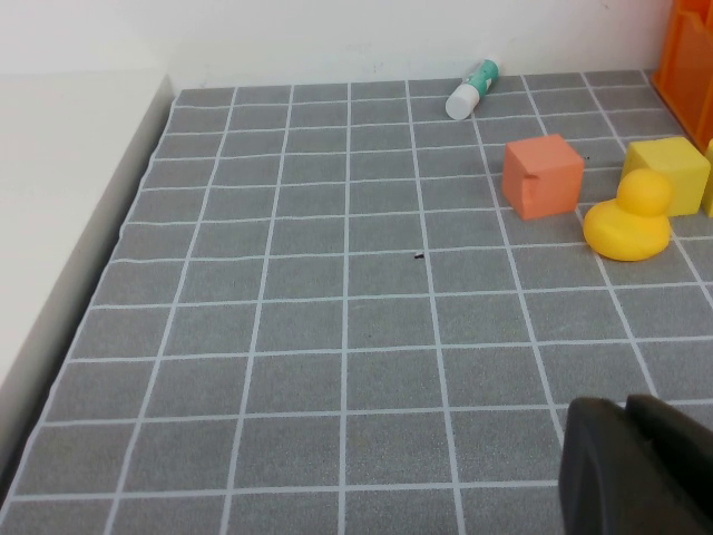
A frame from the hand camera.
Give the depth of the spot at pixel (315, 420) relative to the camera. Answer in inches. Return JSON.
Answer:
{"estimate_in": 12.3}
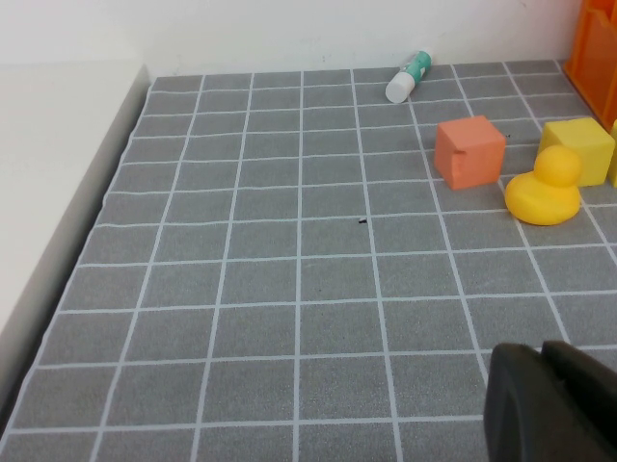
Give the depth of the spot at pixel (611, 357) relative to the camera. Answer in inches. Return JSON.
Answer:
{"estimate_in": 11.9}
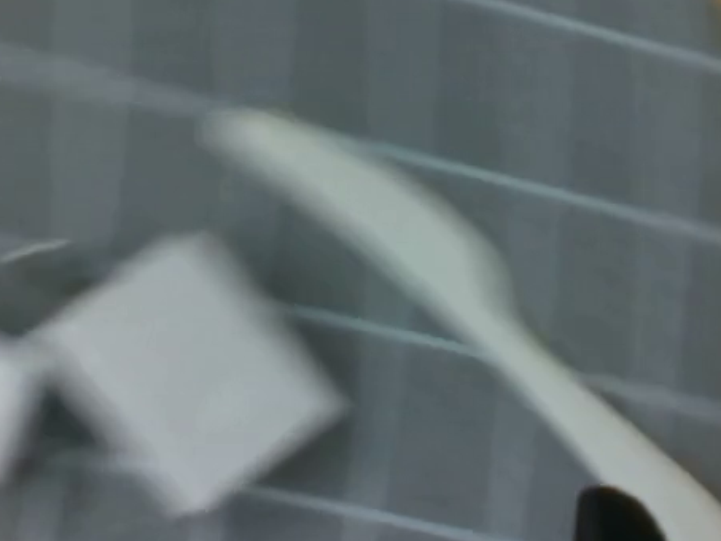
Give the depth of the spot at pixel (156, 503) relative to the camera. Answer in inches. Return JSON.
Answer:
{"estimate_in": 9.2}
